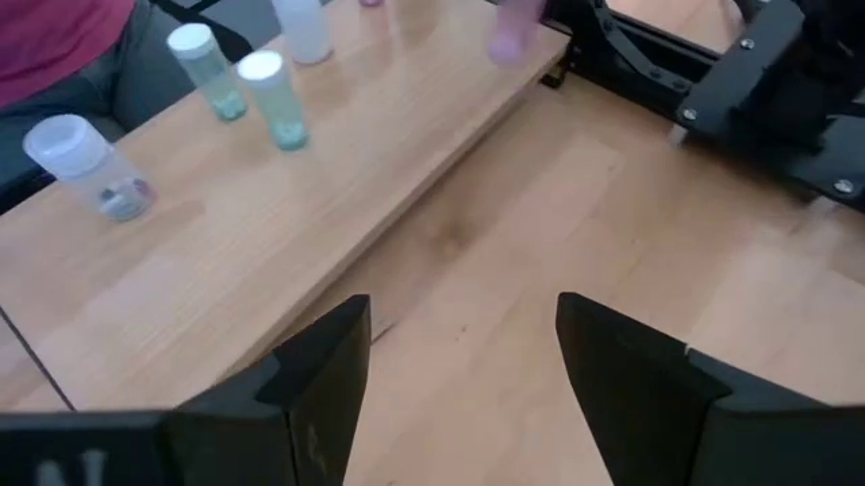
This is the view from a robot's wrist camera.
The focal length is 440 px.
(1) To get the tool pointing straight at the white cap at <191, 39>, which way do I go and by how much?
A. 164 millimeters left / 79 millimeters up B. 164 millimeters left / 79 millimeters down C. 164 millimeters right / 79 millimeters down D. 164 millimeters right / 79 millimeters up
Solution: A.
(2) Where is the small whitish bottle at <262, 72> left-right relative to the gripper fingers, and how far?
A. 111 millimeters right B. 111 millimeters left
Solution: B.
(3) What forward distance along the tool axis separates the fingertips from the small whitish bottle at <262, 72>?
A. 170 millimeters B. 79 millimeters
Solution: A.
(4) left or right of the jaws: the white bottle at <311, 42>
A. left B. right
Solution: A.
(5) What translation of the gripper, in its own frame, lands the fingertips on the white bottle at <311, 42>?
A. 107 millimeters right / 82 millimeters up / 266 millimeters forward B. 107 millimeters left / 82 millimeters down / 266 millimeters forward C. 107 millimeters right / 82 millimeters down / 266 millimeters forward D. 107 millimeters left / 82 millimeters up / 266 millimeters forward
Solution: D.
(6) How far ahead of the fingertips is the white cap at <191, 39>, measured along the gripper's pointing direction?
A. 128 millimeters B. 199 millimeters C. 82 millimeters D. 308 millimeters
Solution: B.
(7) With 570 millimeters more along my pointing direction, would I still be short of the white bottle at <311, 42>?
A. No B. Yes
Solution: A.
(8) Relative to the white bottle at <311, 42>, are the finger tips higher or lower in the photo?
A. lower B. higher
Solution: A.
